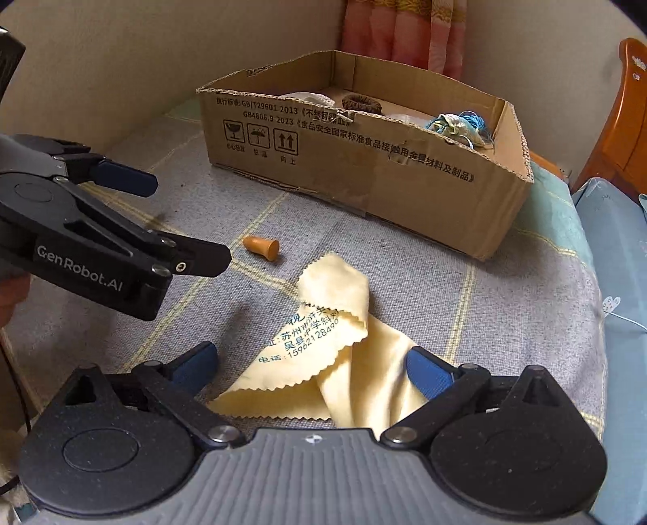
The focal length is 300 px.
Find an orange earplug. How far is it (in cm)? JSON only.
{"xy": [263, 246], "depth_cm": 18.3}
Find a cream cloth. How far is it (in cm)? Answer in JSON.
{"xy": [340, 355], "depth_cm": 13.4}
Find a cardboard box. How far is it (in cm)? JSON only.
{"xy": [364, 169], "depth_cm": 18.4}
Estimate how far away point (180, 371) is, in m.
0.098
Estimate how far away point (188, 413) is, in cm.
6.2
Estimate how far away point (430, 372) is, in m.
0.110
